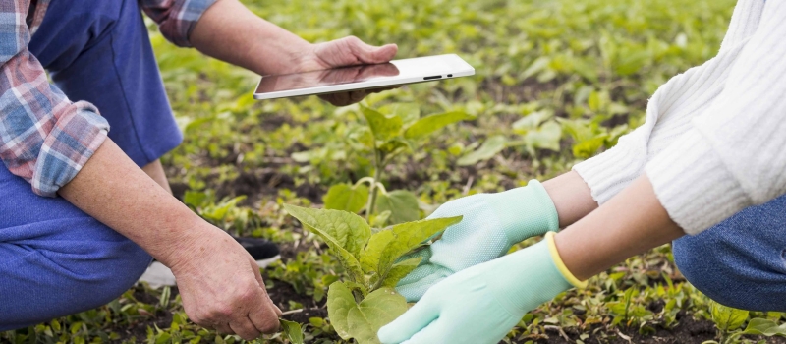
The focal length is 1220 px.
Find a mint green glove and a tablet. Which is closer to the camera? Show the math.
Mint green glove: at (480, 233), depth: about 125.1 cm
Tablet: at (364, 76), depth: about 139.8 cm
Depths: 125.1 < 139.8
Answer: mint green glove
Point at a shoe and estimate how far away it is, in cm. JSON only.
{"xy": [249, 244], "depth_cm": 150.8}
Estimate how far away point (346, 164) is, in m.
1.83
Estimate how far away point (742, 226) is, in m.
1.21
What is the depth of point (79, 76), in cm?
142.8
